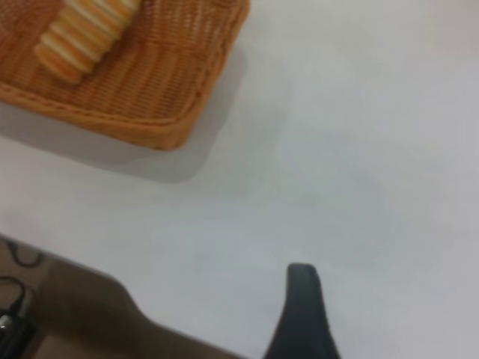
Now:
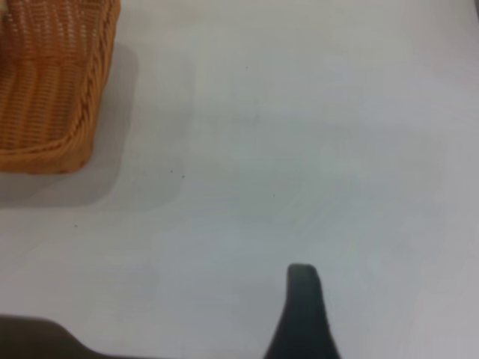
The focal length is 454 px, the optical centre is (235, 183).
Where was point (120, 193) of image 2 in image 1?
[204, 180]
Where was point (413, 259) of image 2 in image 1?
[474, 318]
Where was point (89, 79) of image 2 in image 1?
[207, 71]
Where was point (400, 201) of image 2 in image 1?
[474, 257]
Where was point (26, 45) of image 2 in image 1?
[154, 28]
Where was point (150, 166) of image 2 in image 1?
[237, 162]
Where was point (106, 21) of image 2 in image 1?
[233, 21]
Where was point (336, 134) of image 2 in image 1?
[423, 176]
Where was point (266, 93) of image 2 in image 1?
[362, 120]
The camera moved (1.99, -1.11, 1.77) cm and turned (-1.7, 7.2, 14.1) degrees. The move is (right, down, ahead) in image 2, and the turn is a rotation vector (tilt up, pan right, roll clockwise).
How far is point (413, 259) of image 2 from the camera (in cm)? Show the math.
In image 1: (474, 318)
Lens distortion: small
Without the rotation = (474, 318) rotated by (1.7, -7.2, -14.1) degrees = (426, 245)
Disparity in y = 245 - 259 = -14 px
Pixels from centre = 245 - 183 = 62 px
Depth = (focal length * move down - pixels from centre * move ahead) / disparity = (454 * (-1.11) - 62 * 1.77) / (-14) = (-503.94 - 109.74) / (-14) = -613.68 / (-14) = 43.8 cm
